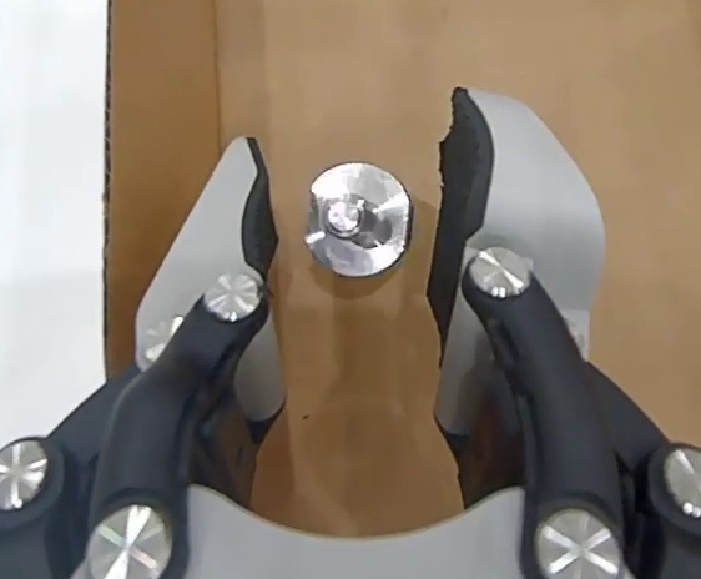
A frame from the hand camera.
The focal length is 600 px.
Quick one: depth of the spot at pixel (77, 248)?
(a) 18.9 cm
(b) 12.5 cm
a
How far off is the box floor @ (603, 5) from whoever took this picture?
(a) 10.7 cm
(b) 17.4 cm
b
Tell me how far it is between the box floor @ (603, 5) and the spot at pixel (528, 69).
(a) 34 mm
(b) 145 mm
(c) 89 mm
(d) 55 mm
a
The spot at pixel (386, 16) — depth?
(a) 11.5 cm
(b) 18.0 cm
b
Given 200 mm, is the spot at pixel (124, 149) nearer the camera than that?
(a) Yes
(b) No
a
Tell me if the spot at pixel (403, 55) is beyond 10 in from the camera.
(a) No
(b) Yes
a
